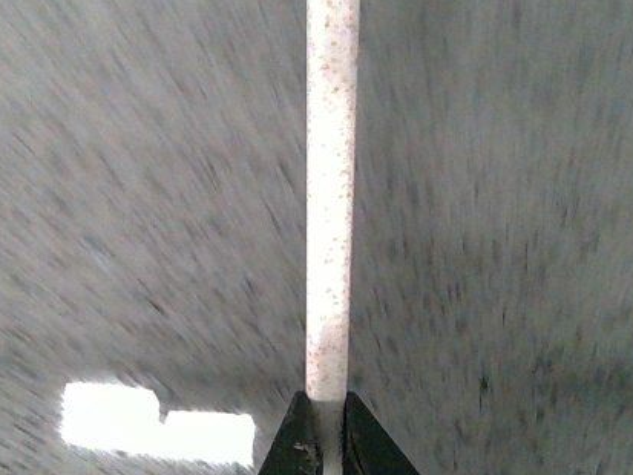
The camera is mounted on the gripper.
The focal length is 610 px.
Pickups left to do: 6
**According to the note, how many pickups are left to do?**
There are 6 pickups left to do.

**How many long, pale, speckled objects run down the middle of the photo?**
Just one

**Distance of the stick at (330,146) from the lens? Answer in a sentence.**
I'd estimate 8.2 cm.

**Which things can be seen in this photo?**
A pale stick with brownish specks, dark gripper tips, a blurry grey surface and a bright white patch are in view.

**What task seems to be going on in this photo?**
A gripper seems to be holding or picking up a pale speckled stick.

